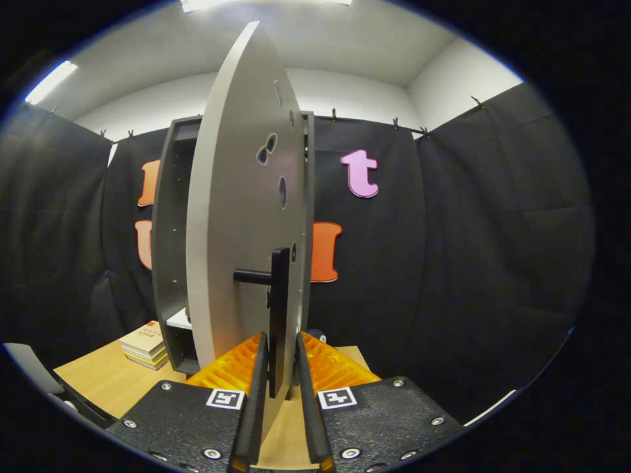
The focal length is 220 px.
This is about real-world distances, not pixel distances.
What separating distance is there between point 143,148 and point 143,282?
91.2 cm

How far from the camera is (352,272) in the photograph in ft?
3.238

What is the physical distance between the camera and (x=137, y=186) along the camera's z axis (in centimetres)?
84.7

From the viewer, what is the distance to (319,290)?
3.201 ft

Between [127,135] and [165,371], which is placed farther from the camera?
[127,135]

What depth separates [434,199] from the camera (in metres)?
1.032

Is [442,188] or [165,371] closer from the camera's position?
[165,371]

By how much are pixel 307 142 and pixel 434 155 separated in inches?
36.75

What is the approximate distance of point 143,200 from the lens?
84.7 cm

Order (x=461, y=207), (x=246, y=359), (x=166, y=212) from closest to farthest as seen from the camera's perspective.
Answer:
(x=246, y=359) < (x=166, y=212) < (x=461, y=207)

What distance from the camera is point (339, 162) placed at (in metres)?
1.004

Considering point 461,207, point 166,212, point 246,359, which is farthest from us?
point 461,207

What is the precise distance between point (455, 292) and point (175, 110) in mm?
2229

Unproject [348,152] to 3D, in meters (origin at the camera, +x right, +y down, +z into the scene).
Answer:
(0.177, -0.484, 1.011)

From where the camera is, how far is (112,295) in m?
0.745

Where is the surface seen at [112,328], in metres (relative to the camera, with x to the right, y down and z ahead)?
(-1.090, 0.583, 0.664)

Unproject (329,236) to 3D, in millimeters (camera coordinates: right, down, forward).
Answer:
(65, 1, 982)

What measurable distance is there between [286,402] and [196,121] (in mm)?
958

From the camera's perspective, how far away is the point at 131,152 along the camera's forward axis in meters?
0.855

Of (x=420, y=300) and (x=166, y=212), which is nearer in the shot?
(x=166, y=212)

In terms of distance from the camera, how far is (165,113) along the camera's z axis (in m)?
1.068

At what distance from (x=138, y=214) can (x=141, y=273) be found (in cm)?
36.2

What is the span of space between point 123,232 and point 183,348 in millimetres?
842
